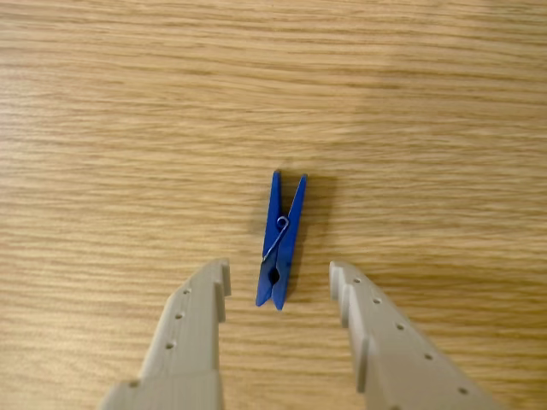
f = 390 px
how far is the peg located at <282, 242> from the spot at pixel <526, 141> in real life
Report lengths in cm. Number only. 9.6
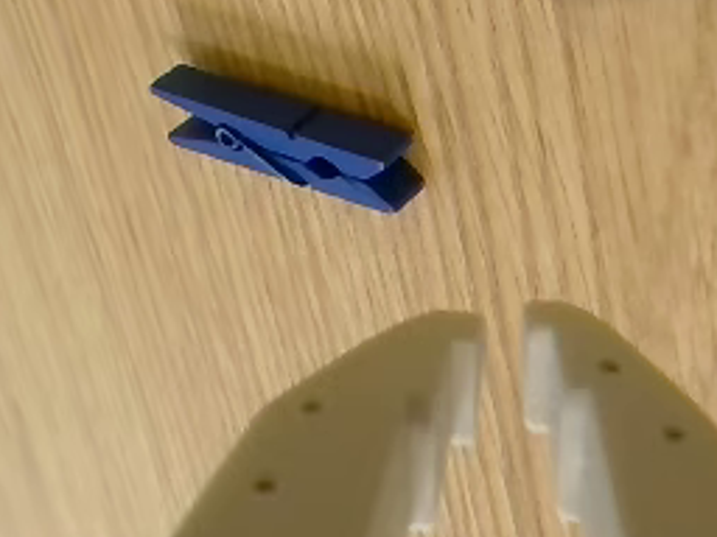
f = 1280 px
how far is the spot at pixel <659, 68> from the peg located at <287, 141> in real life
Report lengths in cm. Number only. 5.3
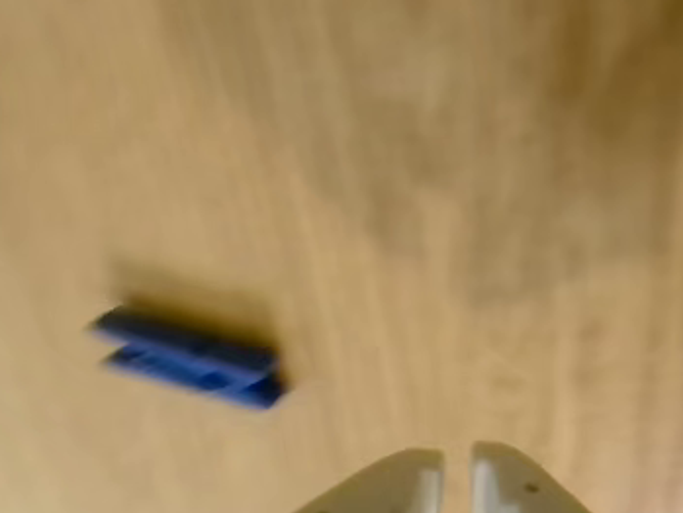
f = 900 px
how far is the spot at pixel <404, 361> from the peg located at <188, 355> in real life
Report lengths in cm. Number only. 4.2
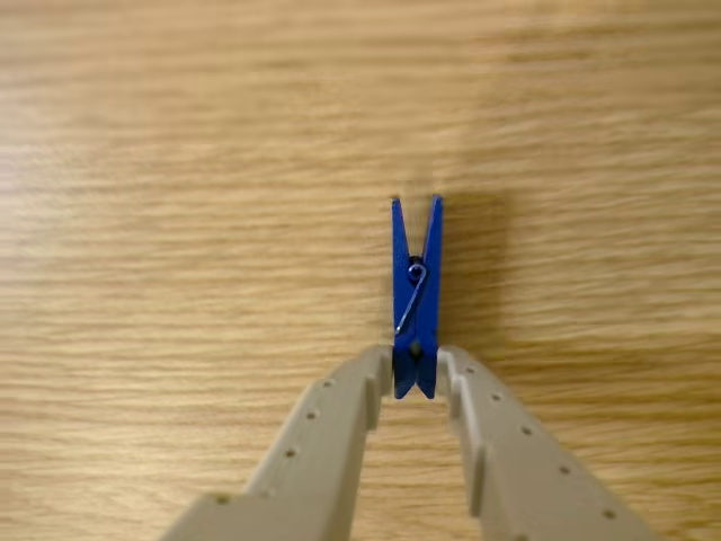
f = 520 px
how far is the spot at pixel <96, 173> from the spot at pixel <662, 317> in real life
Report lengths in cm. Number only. 15.3
